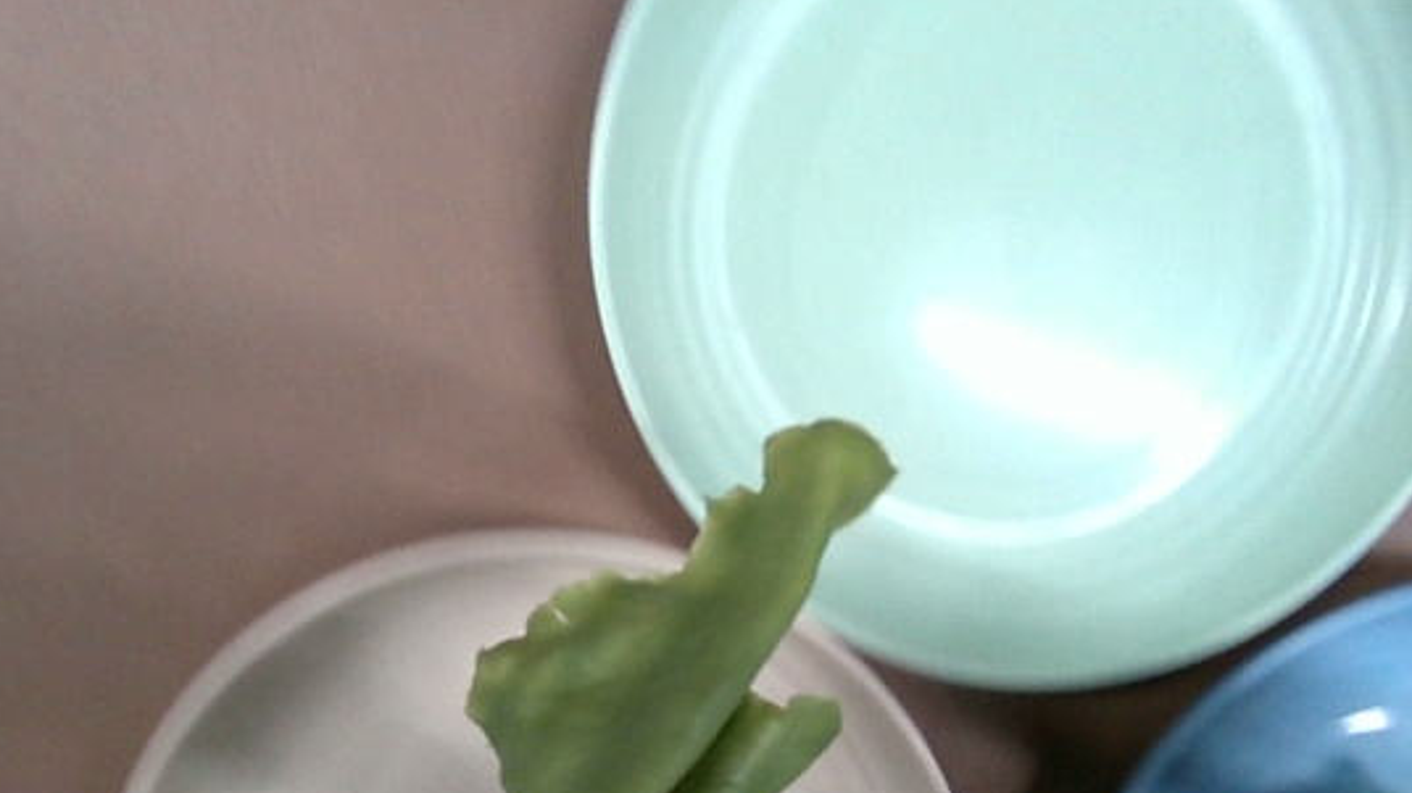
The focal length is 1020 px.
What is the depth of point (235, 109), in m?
0.225
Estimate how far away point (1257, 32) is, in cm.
22.1
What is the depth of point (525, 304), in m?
0.234
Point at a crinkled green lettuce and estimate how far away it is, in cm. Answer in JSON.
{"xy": [630, 733], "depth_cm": 12.7}
